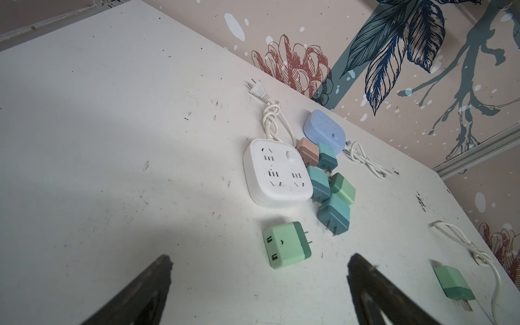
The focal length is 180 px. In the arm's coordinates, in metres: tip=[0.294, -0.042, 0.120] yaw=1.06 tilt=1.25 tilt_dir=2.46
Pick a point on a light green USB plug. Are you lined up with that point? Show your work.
Light green USB plug: at (287, 244)
Spot straight below the gripper: (201, 296)
Offset right in the image ≈ 0.081 m
Offset up in the image ≈ 0.045 m
Image right, in the arm's axes = (cos(yaw), sin(yaw)) = (cos(1.06), sin(1.06)) = (0.489, 0.872)
Image up, in the arm's axes = (-sin(yaw), cos(yaw)) = (-0.872, 0.489)
Move = offset right * image right + offset up * image up = 0.081 * (0.489, 0.872) + 0.045 * (-0.872, 0.489) = (0.000, 0.093) m
Target = tip + move = (0.294, -0.042) + (0.000, 0.093) = (0.294, 0.051) m
Distance to move = sqrt(0.000^2 + 0.093^2) = 0.093 m
Lined up (within 0.02 m)? 0.093 >= 0.02, so no
